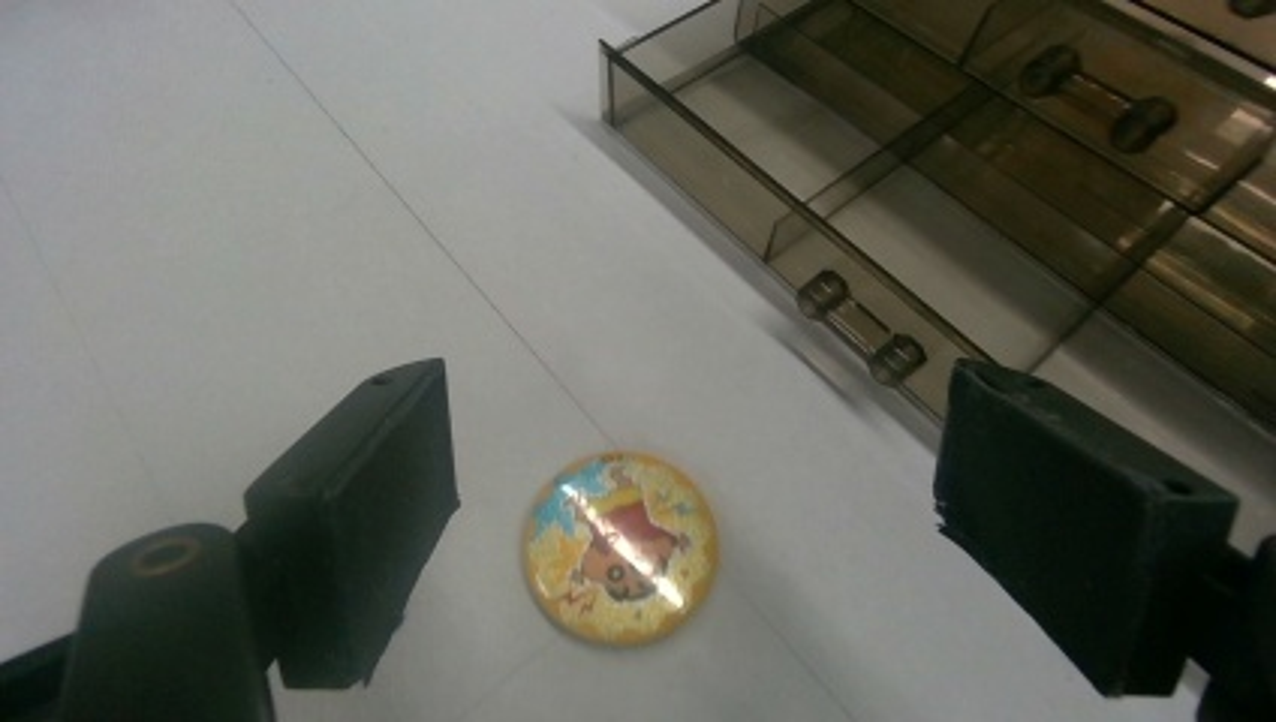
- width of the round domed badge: 4.3 centimetres
